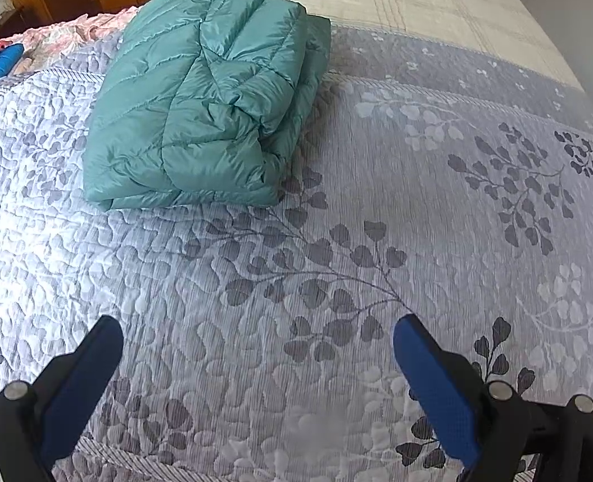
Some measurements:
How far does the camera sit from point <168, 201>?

33.8cm

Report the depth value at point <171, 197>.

33.4cm

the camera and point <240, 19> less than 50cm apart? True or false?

true

